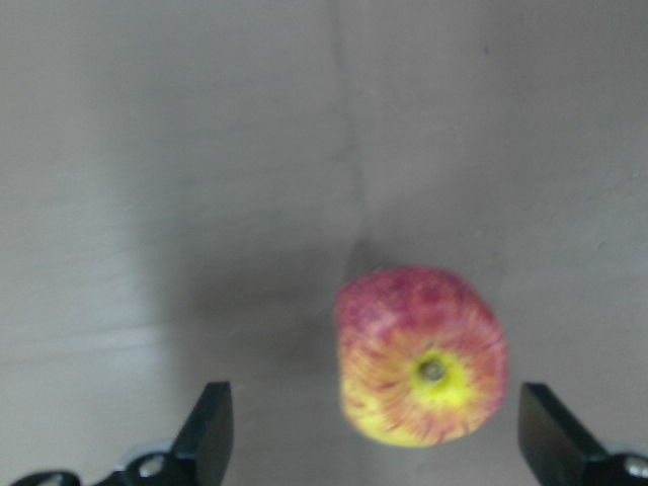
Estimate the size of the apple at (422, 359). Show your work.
Actual size ≈ 6.3 cm
Edges: (416, 266), (429, 445)
Size in pixels = √((429 - 416)² + (445 - 266)²) = 179 px
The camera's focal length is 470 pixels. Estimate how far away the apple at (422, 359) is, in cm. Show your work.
Distance from the camera = focal length · actual size / size in pixels = 470 · 6.3 / 179 = 16.5 cm
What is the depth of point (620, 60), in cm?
20.0
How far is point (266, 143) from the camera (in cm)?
20.6
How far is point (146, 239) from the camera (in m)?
0.214
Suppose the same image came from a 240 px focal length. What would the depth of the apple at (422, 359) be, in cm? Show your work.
Distance from the camera = focal length · actual size / size in pixels = 240 · 6.3 / 179 = 8.4 cm
